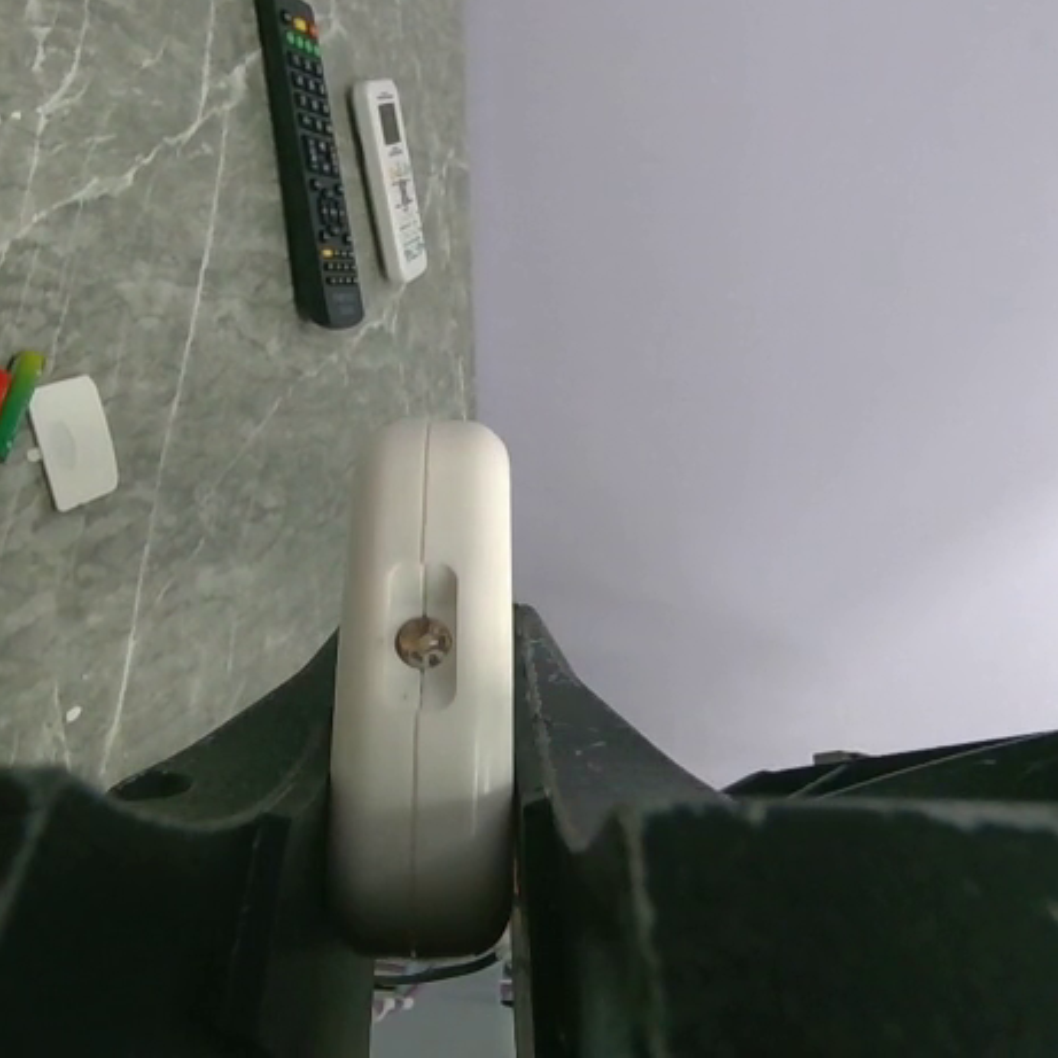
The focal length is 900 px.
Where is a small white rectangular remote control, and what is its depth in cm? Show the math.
Position in the image: (372, 99)
Edge pixels: (372, 81), (407, 280)
Apparent size = sqrt((407 - 372)**2 + (280 - 81)**2) = 202 px
Actual size ~ 12.9 cm
Distance = focal length * actual size / apparent size = 900 * 12.9 / 202 = 57.5 cm
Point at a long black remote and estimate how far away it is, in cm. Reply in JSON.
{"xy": [322, 253], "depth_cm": 50.9}
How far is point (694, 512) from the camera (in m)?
0.821
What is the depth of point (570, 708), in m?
0.098
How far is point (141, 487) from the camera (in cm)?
39.8
